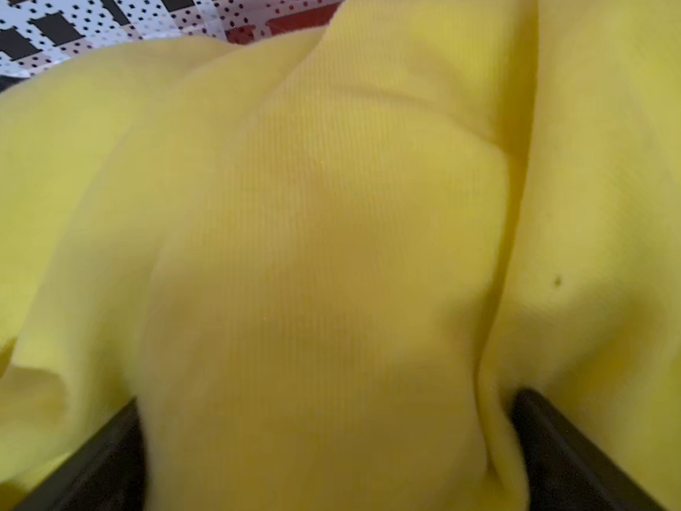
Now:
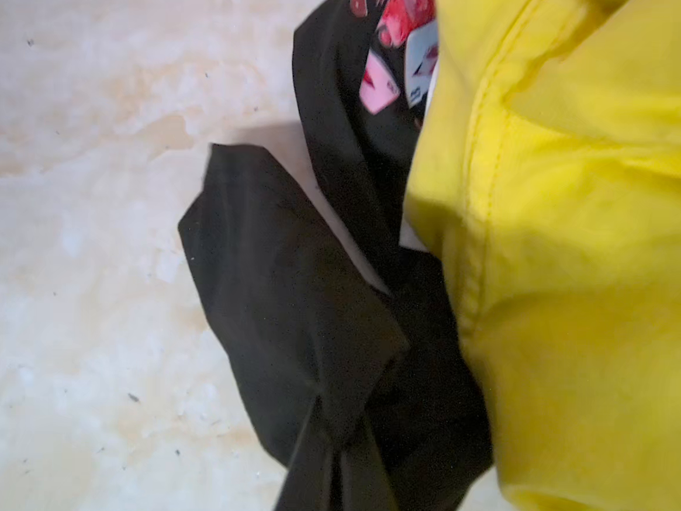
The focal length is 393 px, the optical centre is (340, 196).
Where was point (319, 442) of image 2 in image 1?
on the gripper
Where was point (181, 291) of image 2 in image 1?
out of view
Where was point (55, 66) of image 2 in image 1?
out of view
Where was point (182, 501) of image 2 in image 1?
out of view
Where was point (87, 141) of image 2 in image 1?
out of view
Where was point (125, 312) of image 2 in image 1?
out of view
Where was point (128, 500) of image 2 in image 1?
out of view
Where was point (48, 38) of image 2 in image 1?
out of view
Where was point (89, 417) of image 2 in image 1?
out of view
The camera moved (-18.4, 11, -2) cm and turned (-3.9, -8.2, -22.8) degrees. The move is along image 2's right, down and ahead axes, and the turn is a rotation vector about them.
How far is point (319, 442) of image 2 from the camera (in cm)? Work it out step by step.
Same point in image 1: it moves with the camera, so can't triangulate
Depth ~ 7.7 cm
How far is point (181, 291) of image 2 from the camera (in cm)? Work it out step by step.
Same point in image 1: out of view, so can't triangulate
Depth ~ 21.2 cm
